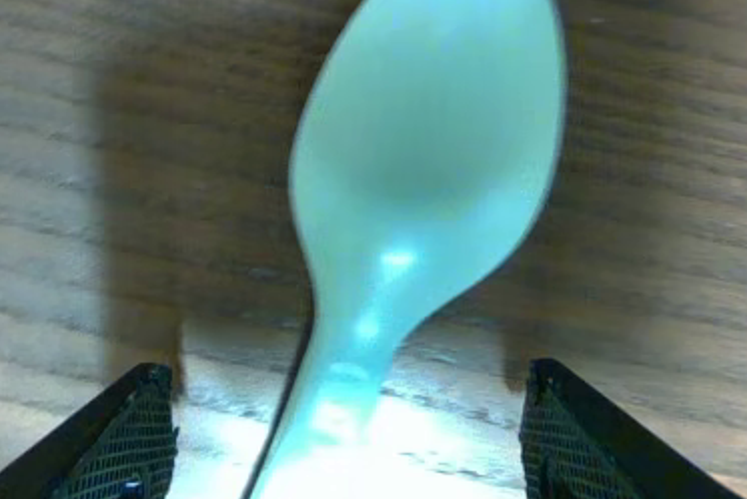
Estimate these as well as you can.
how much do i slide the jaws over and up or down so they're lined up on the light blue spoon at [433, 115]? right 14 mm, up 40 mm
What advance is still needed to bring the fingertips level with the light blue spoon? 9 mm
